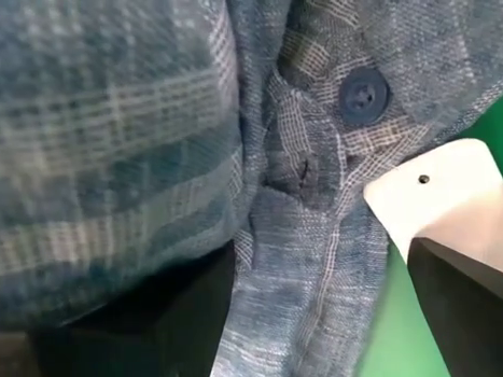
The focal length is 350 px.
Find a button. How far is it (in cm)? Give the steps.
Position in the image: (364, 89)
Opposite edges: (364, 68), (364, 124)
Span in pixels = 124 - 68 = 56 px
Physical span ≈ 1.4 cm
Distance from the camera = focal length · physical span / span in pixels = 350 · 1.4 / 56 = 8.7 cm
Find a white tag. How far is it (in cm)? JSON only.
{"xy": [455, 209], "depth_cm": 9.6}
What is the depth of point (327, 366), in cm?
12.5
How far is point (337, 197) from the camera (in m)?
0.101
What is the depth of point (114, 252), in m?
0.064
